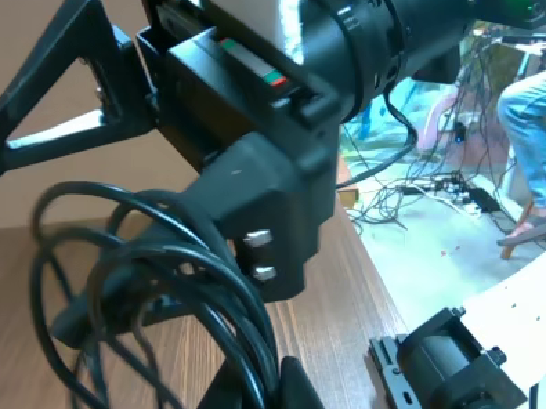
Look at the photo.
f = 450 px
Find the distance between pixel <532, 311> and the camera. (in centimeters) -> 32 cm
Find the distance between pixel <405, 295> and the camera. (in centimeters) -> 182 cm
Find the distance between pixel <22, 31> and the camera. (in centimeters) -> 69 cm
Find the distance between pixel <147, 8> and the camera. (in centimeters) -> 18 cm
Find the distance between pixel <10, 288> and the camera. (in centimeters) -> 69 cm
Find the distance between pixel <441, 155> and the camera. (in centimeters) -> 258 cm
